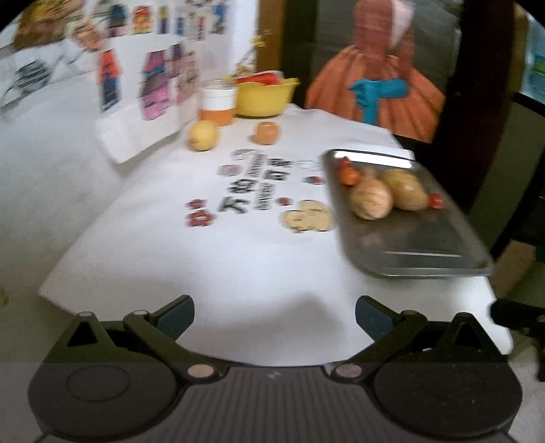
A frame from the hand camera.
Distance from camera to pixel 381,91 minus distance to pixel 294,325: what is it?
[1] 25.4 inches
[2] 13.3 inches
1
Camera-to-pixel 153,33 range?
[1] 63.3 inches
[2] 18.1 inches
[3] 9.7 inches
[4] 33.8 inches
3
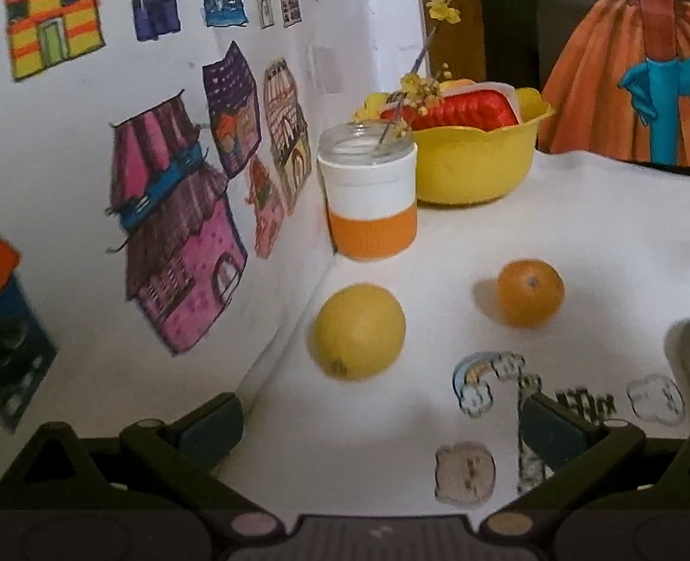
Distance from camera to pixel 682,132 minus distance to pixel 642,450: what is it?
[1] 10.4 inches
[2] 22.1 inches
2
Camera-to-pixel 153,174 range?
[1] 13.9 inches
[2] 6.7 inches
2
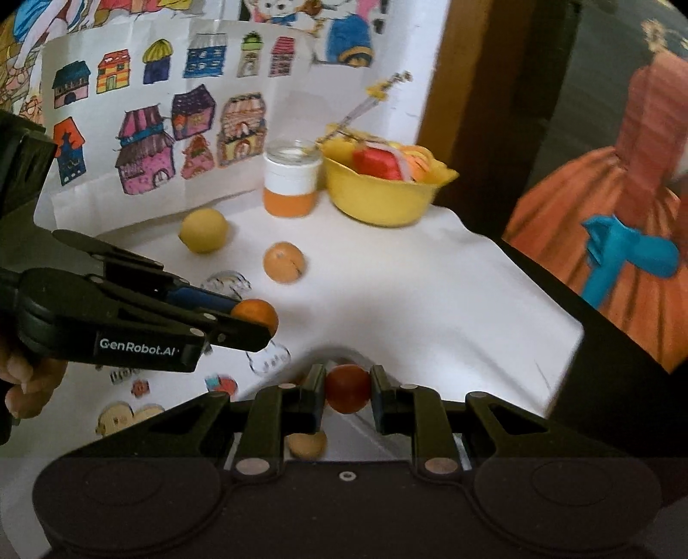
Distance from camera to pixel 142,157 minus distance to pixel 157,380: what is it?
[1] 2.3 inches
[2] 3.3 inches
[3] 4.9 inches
1
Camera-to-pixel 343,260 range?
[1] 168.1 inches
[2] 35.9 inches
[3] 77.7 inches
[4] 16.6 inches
4
